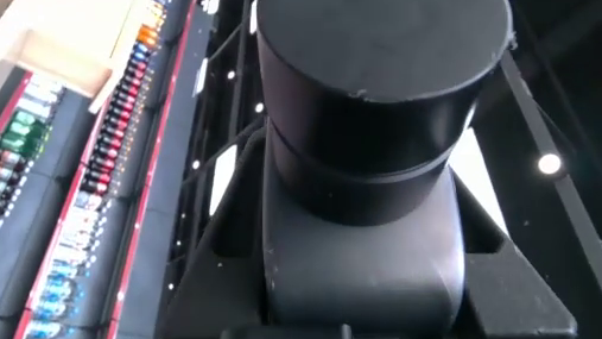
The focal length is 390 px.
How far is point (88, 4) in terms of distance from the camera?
0.905 m

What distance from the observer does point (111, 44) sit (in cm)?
87.3

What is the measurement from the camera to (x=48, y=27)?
2.416 feet

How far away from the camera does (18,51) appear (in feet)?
2.426

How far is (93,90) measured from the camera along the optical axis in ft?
2.778
